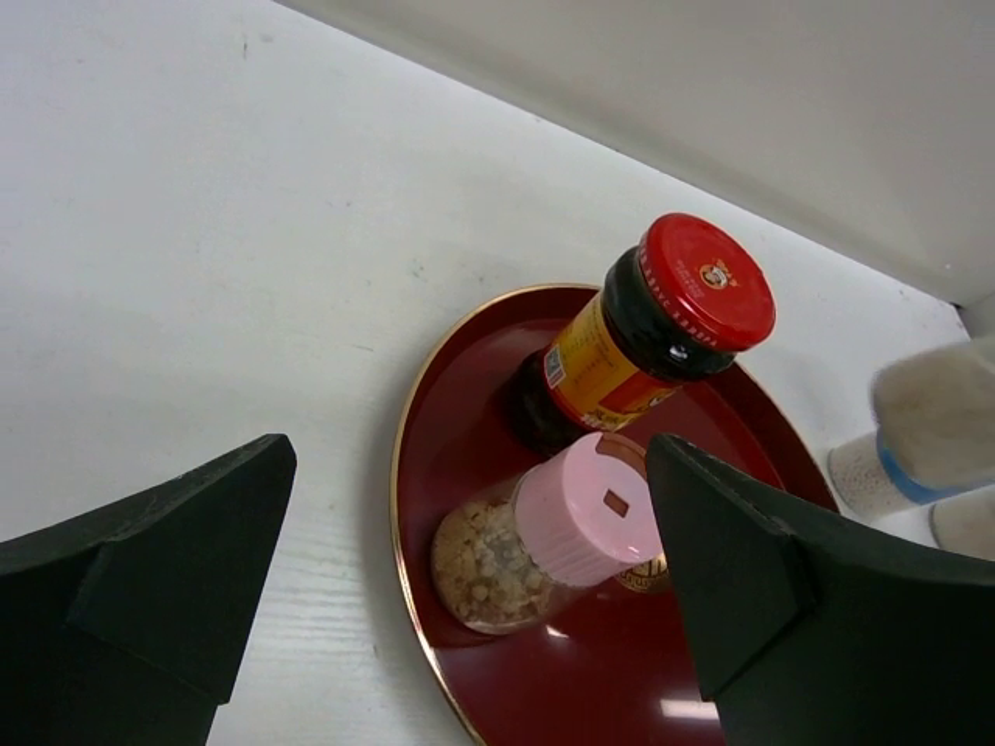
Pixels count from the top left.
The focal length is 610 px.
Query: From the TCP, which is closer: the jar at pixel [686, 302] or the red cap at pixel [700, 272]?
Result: The jar.
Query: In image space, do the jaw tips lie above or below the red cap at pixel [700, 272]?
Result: Below.
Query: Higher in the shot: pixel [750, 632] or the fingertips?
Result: The fingertips.
